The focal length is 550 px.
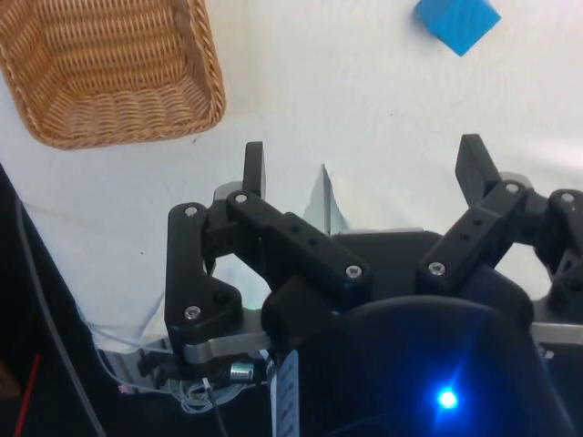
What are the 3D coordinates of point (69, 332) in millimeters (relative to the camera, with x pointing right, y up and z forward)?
(-441, -206, 1101)

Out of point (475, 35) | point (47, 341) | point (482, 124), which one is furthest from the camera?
point (47, 341)

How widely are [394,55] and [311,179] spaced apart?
0.605ft

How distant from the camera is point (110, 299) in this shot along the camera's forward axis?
0.834 metres

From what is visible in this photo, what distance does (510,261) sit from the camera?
83.8 cm

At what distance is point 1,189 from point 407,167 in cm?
53.0

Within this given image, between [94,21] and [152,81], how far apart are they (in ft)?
0.250

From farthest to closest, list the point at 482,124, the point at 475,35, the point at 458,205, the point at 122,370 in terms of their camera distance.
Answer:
the point at 122,370, the point at 458,205, the point at 482,124, the point at 475,35

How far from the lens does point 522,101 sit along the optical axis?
63.3cm

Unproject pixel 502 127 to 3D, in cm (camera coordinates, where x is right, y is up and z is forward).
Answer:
(24.6, 11.8, 65.7)

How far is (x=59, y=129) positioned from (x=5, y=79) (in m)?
0.069

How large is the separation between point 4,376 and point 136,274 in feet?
1.451

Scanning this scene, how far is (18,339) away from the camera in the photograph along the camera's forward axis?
1.107 m

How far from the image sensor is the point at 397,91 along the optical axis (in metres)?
0.613

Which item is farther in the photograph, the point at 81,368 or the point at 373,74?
the point at 81,368

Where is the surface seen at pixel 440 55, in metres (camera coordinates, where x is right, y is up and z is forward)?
(0.155, 0.182, 0.586)

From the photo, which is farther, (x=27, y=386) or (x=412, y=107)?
(x=27, y=386)

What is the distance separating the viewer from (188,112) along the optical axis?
560mm

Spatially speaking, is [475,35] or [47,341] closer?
[475,35]

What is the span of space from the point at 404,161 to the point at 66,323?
0.774m

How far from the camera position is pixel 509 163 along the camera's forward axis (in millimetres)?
695

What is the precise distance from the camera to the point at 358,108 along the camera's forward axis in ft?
2.050

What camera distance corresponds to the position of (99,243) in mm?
749
